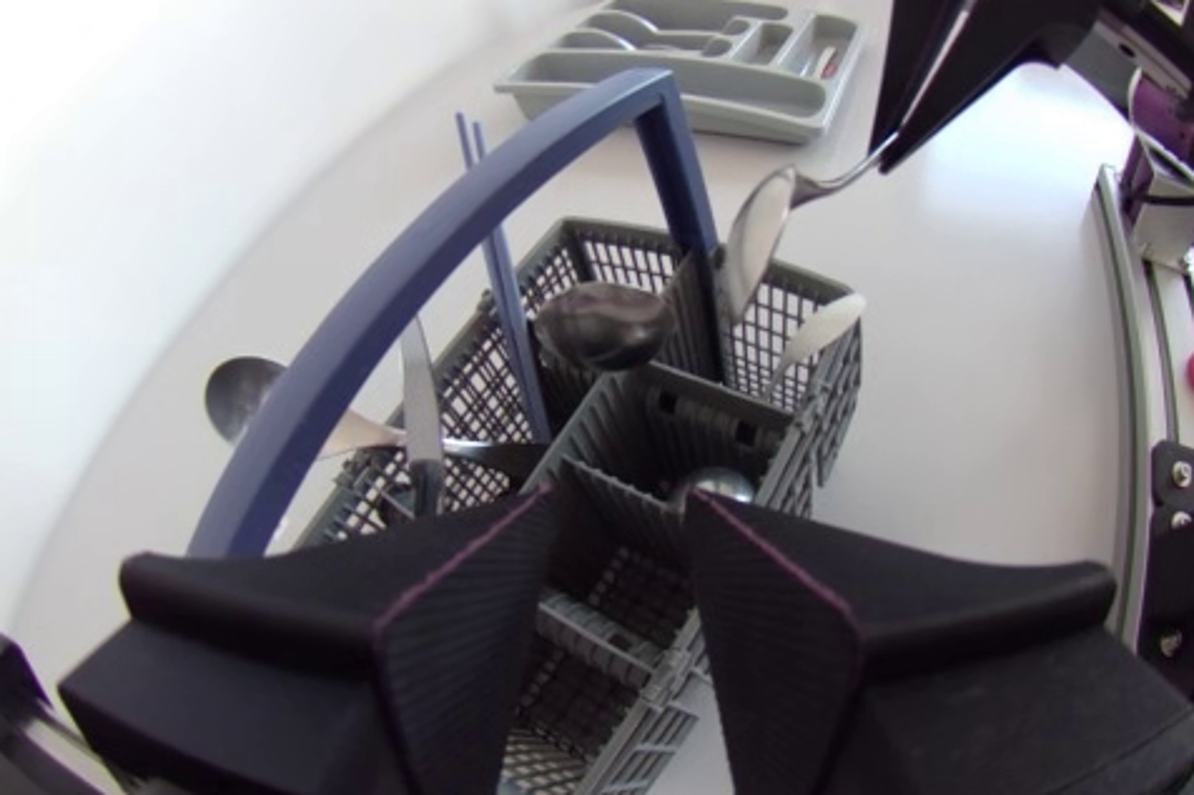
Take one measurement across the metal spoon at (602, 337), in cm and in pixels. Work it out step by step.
Real size ≈ 2.6 cm
Edge pixels: (597, 367), (613, 283)
Size in the image = √((613 - 597)² + (367 - 283)²) = 86 px
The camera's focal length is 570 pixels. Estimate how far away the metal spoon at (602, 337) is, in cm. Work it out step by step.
Distance = focal length · real size / size in the image = 570 · 2.6 / 86 = 17.2 cm
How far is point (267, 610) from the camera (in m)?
0.035
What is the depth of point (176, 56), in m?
0.450
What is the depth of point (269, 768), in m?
0.025
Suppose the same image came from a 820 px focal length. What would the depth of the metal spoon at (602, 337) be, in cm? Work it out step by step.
Distance = focal length · real size / size in the image = 820 · 2.6 / 86 = 24.8 cm
